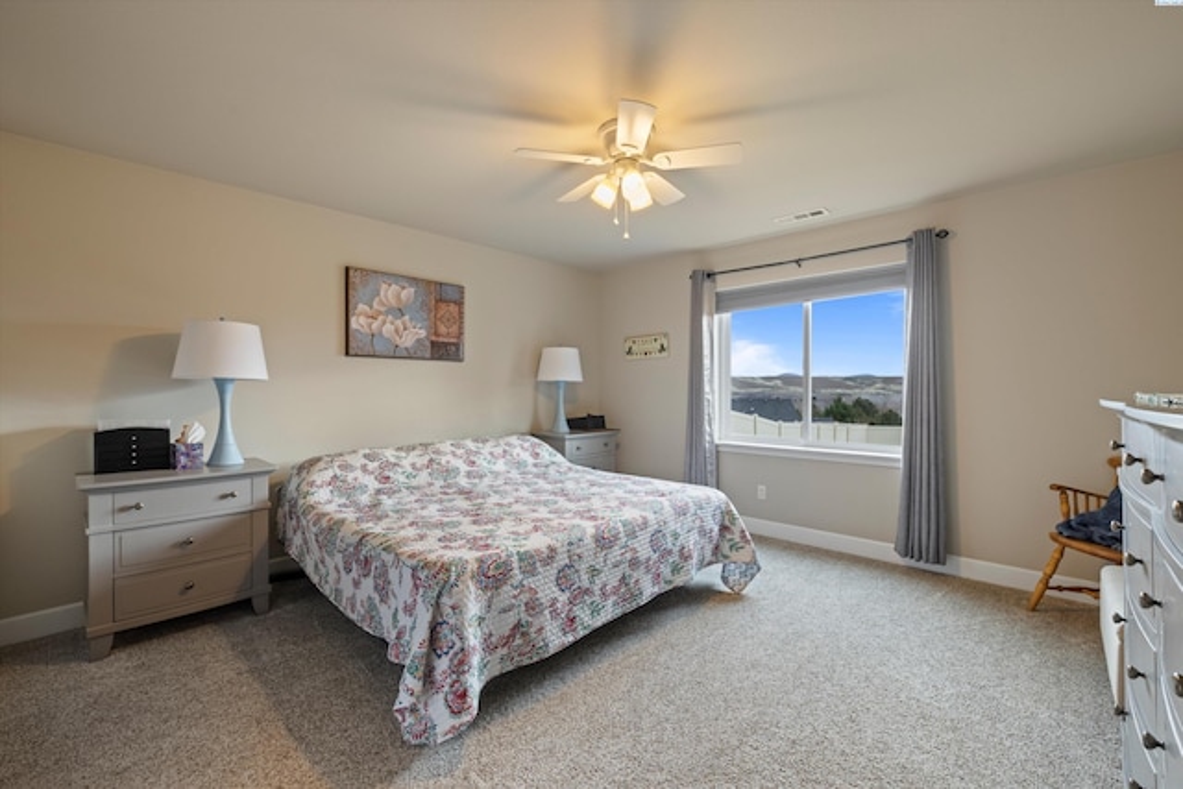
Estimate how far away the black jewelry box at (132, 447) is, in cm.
244.9
